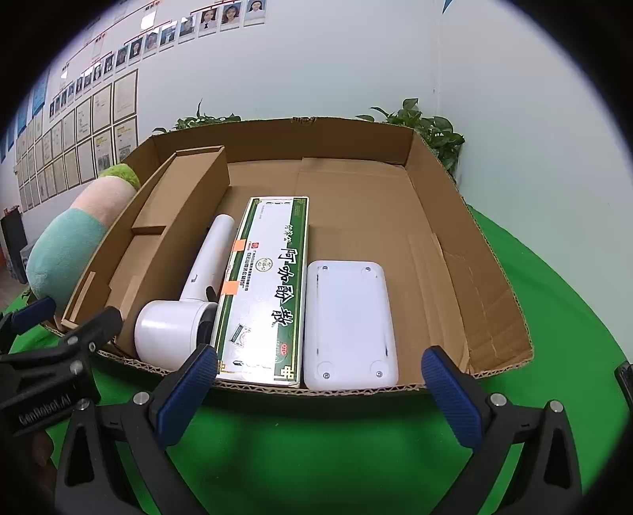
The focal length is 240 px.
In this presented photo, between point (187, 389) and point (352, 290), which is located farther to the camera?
point (352, 290)

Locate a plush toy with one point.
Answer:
(75, 237)

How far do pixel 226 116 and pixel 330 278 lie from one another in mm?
1222

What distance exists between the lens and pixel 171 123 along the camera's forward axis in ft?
3.215

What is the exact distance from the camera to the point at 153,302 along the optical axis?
146 mm

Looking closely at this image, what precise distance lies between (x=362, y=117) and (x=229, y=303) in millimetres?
1143

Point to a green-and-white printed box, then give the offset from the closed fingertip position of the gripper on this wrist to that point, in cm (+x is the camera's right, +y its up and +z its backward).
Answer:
(265, 285), offset (-3.8, 2.7, -4.3)

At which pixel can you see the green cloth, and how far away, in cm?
(316,455), 12.1 cm

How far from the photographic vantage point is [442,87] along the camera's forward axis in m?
0.792

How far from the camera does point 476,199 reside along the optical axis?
71.3 centimetres

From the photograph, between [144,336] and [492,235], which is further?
[492,235]

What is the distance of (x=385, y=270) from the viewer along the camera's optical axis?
0.725 feet

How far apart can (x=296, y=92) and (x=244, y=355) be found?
1.202m

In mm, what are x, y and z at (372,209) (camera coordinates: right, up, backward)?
(64, 74, -272)

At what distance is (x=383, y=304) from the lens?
174mm

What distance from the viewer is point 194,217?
217mm

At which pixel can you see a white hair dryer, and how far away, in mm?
[186, 301], 152 mm

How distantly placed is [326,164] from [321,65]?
3.195ft

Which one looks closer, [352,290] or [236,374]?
[236,374]

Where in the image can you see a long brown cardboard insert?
(158,237)

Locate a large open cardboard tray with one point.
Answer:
(455, 222)

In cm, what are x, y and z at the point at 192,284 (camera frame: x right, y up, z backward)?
(-9.5, -0.9, -16.7)

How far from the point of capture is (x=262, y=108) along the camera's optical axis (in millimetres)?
968
